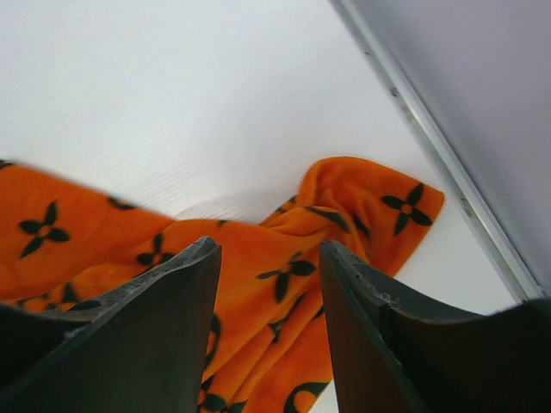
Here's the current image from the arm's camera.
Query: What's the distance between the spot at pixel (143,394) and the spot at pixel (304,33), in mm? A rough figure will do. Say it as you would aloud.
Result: Three hundred eighty-three millimetres.
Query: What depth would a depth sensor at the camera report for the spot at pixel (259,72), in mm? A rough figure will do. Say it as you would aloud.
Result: Three hundred sixty-six millimetres.
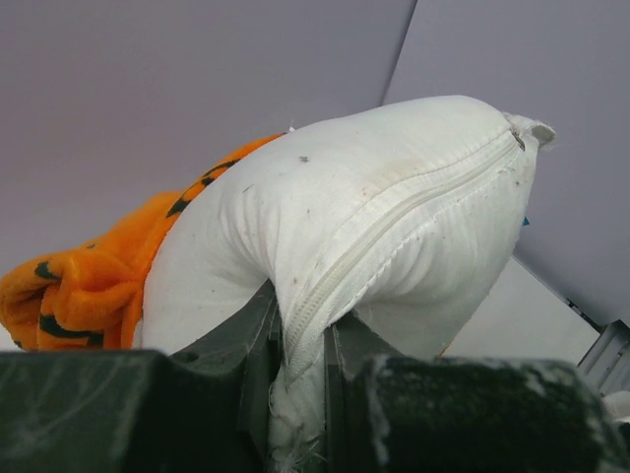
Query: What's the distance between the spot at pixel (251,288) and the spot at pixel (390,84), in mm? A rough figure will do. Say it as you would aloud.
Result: Nine hundred eighty-eight millimetres.
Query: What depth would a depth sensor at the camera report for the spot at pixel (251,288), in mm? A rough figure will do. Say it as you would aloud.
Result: One hundred thirty-eight millimetres.
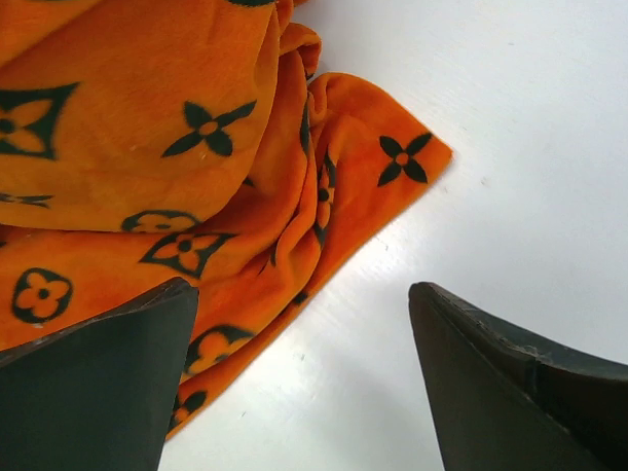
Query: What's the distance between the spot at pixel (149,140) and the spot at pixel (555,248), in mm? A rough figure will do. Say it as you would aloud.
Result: Two hundred ninety-two millimetres.
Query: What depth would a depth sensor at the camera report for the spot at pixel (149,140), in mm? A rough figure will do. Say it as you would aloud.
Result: Two hundred twenty-seven millimetres.
